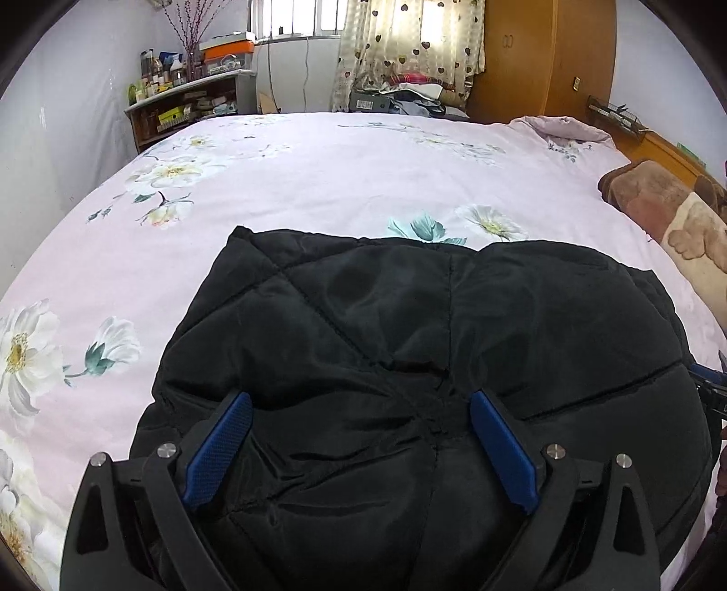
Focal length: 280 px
### Point to a cluttered shelf, then give the depth in cm. Don't guess: give n/a if it isn't shown.
column 191, row 105, 104cm

### Give a pixel on a pink floral bedsheet, and its distance along the optical axis in cm. Don't guess: give n/a if it isn't shown.
column 318, row 173, 38cm

### Is pixel column 238, row 350 farther from the camera than pixel column 131, row 363, or is it the other way around? Reply in plain English.
pixel column 131, row 363

### Guess how far pixel column 535, row 457 is from the lens. A rough figure will do. Reply in plain English.
Looks like 6cm.

